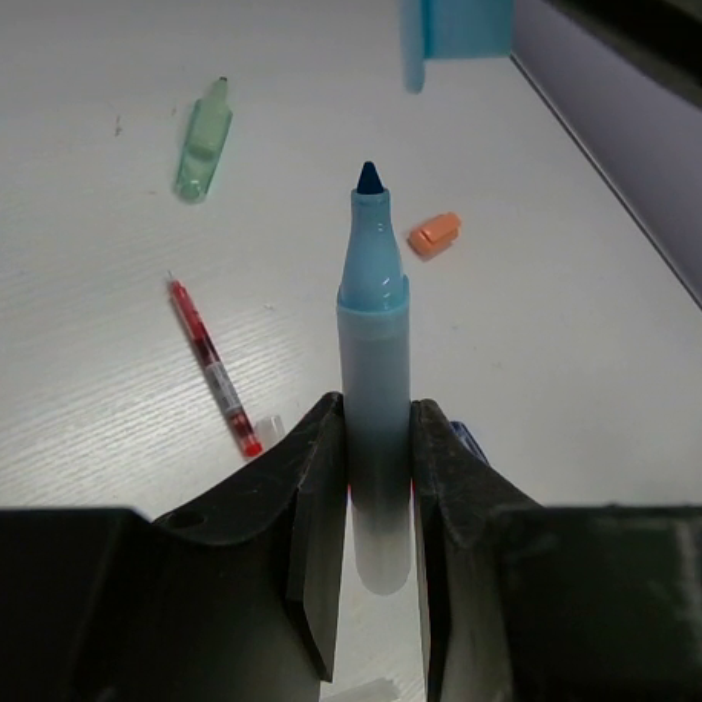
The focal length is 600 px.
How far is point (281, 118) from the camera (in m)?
0.463
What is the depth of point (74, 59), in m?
0.398
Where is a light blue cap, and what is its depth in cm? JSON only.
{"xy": [455, 8], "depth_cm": 9.3}
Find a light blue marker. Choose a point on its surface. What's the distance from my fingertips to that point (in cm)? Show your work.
Where the fingertips would meet: pixel (380, 408), depth ≈ 14.9 cm
Light blue marker: pixel (374, 291), depth ≈ 11.0 cm
Forward = object depth − fingertip depth = 11.0 − 14.9 = -3.9 cm
Right of the fingertips ≈ 0.0 cm
Down from the fingertips ≈ -2.5 cm
Distance = √(forward² + right² + down²) = √((-3.9)² + 0.0² + (-2.5)²) = 4.6 cm
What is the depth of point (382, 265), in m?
0.110
